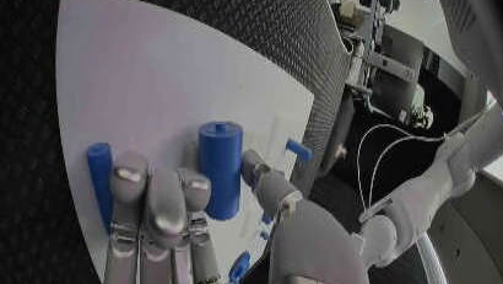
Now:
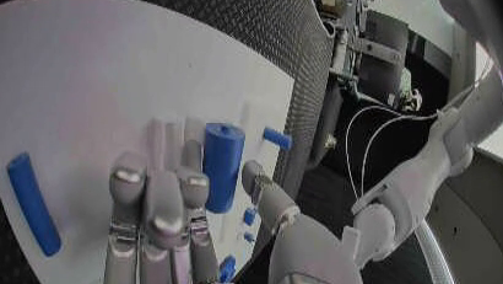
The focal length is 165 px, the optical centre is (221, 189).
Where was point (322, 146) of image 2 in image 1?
[332, 156]
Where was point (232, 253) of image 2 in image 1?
[245, 251]
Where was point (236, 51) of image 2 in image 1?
[267, 68]
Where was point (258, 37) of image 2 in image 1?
[285, 55]
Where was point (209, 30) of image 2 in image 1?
[247, 49]
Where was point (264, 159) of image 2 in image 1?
[281, 165]
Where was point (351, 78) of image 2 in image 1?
[365, 90]
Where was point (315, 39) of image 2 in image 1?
[333, 53]
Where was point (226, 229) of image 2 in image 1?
[243, 227]
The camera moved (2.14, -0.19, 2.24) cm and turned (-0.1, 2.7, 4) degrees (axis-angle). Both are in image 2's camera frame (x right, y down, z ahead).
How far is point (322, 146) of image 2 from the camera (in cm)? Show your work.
Match in image 1: (332, 156)
Lens distortion: too large to triangulate
Depth: about 122.9 cm
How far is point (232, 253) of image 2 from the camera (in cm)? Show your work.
Match in image 1: (245, 251)
Lens distortion: too large to triangulate
Depth: about 32.6 cm
